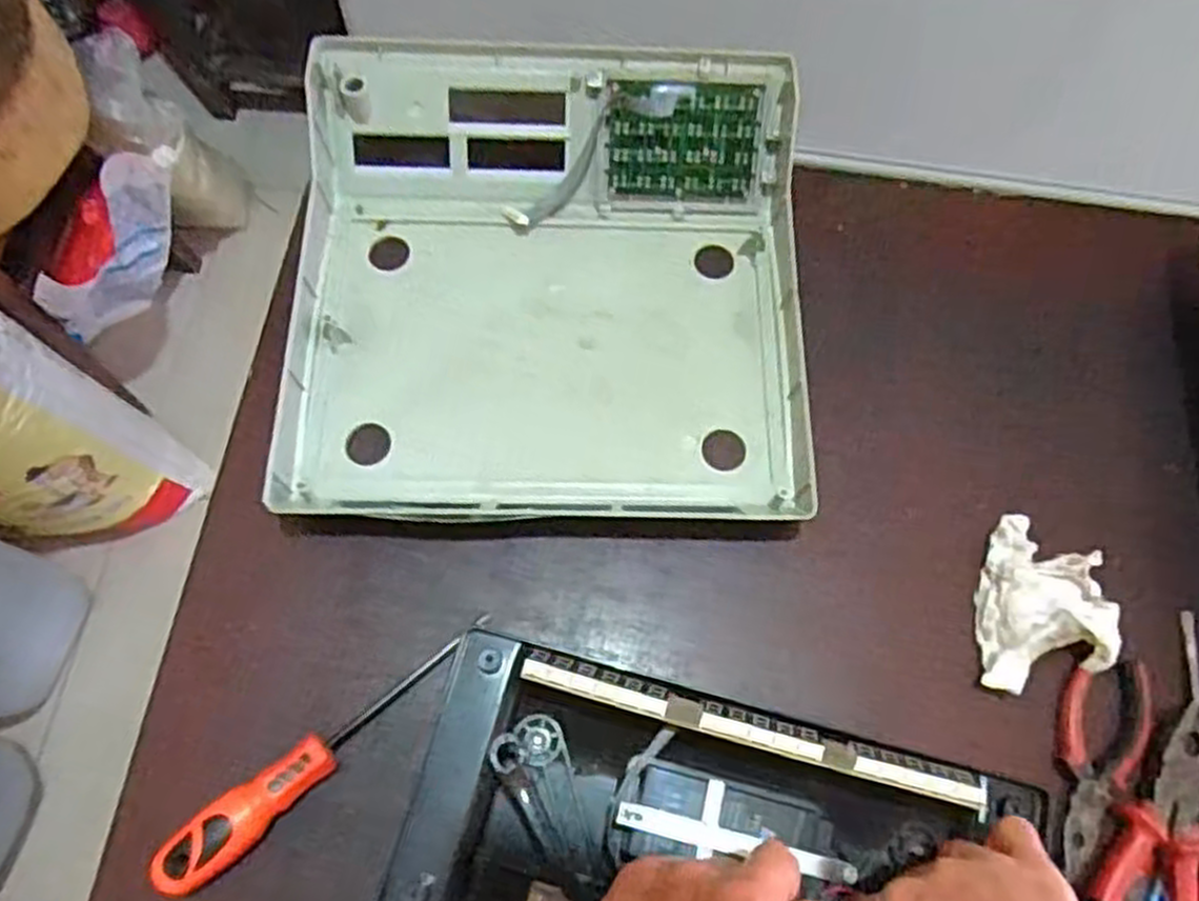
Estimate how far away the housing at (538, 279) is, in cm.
58.0
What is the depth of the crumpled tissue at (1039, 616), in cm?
52.4
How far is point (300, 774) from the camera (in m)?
0.47
